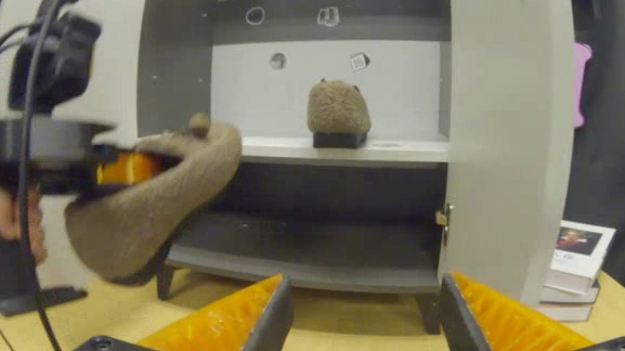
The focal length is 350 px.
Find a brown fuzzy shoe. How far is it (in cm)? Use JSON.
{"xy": [337, 111], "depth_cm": 38.2}
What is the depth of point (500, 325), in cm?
9.7
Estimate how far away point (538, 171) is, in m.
0.171
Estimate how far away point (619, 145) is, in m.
0.855
